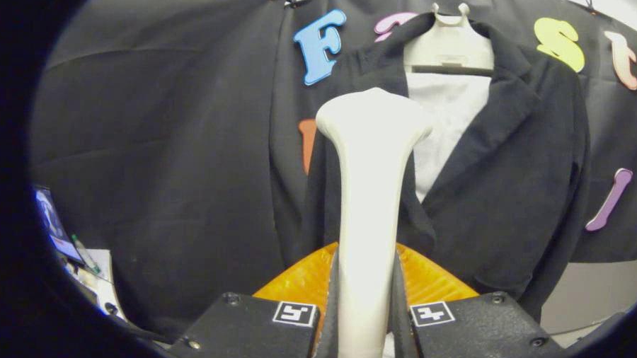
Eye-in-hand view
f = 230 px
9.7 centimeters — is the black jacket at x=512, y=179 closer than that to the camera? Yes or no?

No.

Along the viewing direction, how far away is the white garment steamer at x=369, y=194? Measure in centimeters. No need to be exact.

13

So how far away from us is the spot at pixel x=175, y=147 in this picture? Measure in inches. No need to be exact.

26

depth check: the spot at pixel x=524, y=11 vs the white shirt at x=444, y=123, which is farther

spot at pixel x=524, y=11

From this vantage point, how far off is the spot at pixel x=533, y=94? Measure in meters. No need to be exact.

0.15

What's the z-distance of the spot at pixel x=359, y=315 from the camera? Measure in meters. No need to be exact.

0.10

